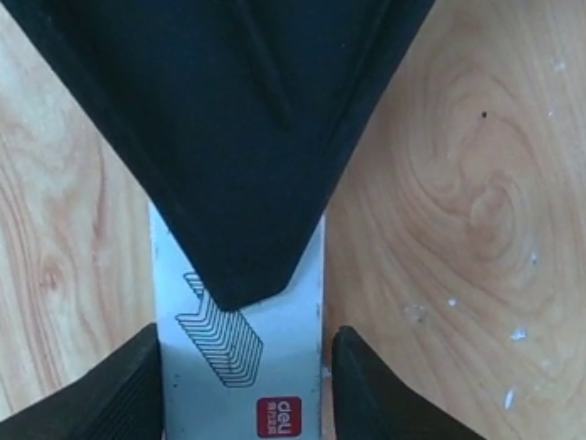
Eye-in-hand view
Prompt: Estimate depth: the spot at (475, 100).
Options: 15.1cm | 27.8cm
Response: 15.1cm

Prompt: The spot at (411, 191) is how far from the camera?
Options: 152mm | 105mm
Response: 152mm

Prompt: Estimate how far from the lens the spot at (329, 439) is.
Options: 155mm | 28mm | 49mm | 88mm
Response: 155mm

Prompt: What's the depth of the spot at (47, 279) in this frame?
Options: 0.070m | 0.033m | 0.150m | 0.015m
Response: 0.150m

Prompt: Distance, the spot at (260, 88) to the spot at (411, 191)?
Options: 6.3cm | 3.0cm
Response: 6.3cm

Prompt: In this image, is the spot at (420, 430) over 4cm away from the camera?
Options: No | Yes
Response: Yes

